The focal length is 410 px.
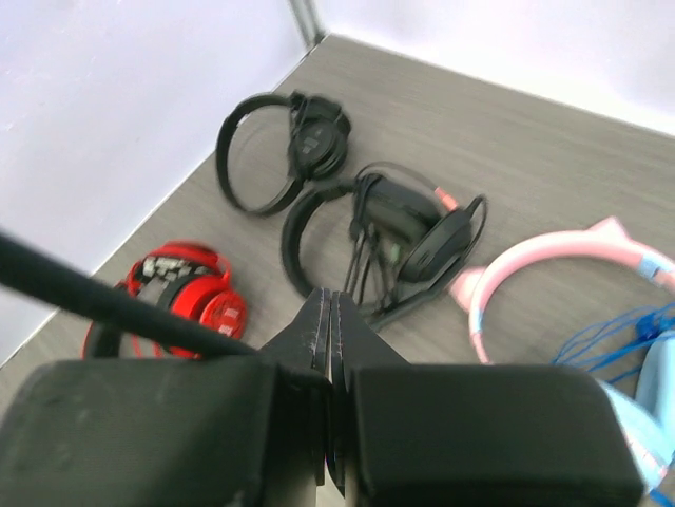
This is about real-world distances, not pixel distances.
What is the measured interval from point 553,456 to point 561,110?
1.747 ft

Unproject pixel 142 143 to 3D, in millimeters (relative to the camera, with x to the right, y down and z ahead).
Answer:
(-273, -153, 571)

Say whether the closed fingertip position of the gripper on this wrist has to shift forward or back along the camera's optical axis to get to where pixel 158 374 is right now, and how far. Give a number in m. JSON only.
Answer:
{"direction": "back", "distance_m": 0.115}

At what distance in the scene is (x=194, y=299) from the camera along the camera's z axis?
0.383 meters

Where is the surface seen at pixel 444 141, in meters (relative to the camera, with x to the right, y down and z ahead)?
(0.126, -0.134, 0.493)

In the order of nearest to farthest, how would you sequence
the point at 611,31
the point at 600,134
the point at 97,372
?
the point at 97,372 < the point at 611,31 < the point at 600,134

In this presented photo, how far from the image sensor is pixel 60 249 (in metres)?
0.555

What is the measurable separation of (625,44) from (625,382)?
0.317 metres

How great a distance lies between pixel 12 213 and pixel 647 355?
0.670 meters

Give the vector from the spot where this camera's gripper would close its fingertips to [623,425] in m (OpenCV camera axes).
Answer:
(0.182, 0.090, 0.107)

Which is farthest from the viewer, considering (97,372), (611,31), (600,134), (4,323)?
(4,323)

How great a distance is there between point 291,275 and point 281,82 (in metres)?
0.354

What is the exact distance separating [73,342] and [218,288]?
0.241 m

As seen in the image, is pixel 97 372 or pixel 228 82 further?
pixel 228 82

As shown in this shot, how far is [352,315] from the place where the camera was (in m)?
0.117

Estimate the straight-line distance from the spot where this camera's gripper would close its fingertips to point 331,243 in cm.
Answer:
32.0

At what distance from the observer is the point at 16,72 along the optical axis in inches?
17.11

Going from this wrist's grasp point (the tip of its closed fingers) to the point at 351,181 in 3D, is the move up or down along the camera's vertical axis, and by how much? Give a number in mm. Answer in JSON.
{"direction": "up", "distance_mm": 93}

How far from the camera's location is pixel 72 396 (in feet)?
0.108

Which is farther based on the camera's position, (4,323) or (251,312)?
(4,323)

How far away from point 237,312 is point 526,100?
16.23 inches

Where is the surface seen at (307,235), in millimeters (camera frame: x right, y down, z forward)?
(-37, -21, 481)

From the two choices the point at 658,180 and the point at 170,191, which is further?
the point at 170,191

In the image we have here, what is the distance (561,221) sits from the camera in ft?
1.342

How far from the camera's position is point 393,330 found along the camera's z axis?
40.3 centimetres

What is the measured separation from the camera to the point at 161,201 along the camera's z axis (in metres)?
0.583

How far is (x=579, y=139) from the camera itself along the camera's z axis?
44.7 centimetres
